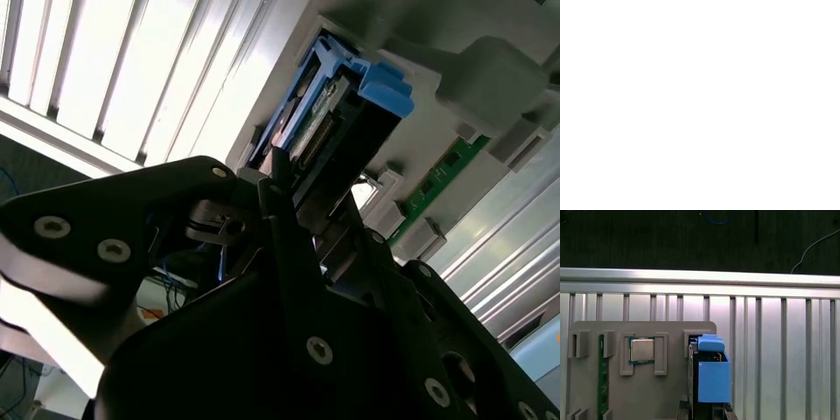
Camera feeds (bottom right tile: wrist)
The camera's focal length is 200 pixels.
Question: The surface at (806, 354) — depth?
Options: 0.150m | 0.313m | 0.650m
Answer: 0.313m

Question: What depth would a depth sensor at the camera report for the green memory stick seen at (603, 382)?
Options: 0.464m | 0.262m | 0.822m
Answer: 0.262m

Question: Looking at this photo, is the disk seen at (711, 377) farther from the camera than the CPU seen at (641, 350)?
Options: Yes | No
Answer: No

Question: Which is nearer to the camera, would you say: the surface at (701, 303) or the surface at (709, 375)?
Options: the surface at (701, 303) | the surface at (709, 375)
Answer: the surface at (709, 375)

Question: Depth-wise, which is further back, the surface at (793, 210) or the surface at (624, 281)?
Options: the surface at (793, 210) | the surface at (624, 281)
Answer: the surface at (793, 210)

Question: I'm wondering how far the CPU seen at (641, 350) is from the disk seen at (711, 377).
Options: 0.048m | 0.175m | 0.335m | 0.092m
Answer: 0.175m

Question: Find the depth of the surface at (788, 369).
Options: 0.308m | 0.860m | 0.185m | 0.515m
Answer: 0.308m

